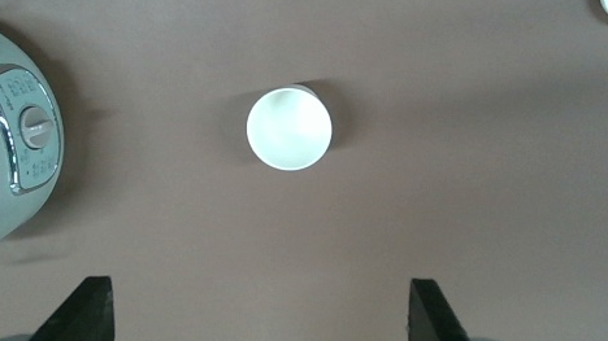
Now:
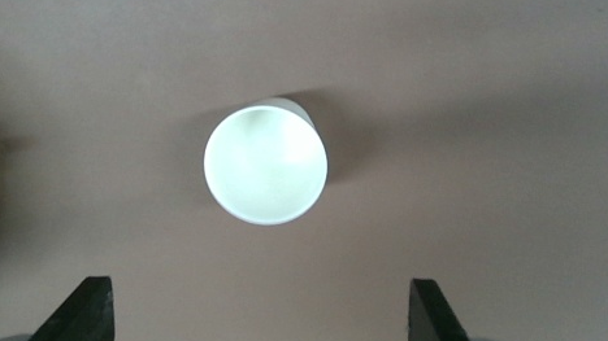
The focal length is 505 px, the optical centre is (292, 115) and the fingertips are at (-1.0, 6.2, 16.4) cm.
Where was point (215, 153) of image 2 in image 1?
[254, 122]
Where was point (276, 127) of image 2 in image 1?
[294, 105]
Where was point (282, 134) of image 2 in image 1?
[299, 110]
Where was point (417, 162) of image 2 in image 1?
[398, 134]
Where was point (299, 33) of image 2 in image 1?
[313, 37]
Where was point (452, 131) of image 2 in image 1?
[424, 113]
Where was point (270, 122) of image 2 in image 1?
[291, 100]
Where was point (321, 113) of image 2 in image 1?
[327, 96]
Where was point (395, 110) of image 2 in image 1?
[381, 97]
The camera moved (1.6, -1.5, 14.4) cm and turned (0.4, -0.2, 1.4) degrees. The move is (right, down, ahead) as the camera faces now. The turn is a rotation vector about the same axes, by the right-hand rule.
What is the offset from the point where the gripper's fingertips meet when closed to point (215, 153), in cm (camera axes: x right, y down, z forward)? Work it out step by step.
Same point in image 1: (254, 122)
Lens distortion: small
Without the rotation = (254, 122) rotated by (-0.4, 0.2, -1.4) degrees = (256, 126)
Parallax in x = 256 - 215 = 41 px
Pixels from centre = 256 - 292 = -36 px
Depth = (focal length · move right - pixels from centre · move ahead) / parallax = (505 · 1.6 - (-36) · 14.4) / 41 = (808 - (-518.4)) / 41 = 1326.4 / 41 = 32.4 cm
Right of the camera = (x - centre x) · depth / focal length = (215 - 292) · 32.4 / 505 = -4.9 cm
Down from the camera = (y - centre y) · depth / focal length = (153 - 115) · 32.4 / 505 = 2.4 cm
Offset = (right, down, depth) - fingertips = (-4.9, 2.4, 32.4) - (-1.0, 6.2, 16.4) = (-3.9, -3.8, 16.0) cm
Between the fingers? no
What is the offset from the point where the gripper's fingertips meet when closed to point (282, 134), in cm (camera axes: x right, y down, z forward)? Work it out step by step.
Same point in image 1: (299, 110)
Lens distortion: small, but the point shifts too little to triangulate reliably
Depth by eye ≈ 38.9 cm
Right of the camera = (x - centre x) · depth / focal length = (282 - 292) · 38.9 / 505 = -0.8 cm
Down from the camera = (y - centre y) · depth / focal length = (134 - 115) · 38.9 / 505 = 1.5 cm
Offset = (right, down, depth) - fingertips = (-0.8, 1.5, 38.9) - (-1.0, 6.2, 16.4) = (0.2, -4.7, 22.5) cm
Between the fingers? no
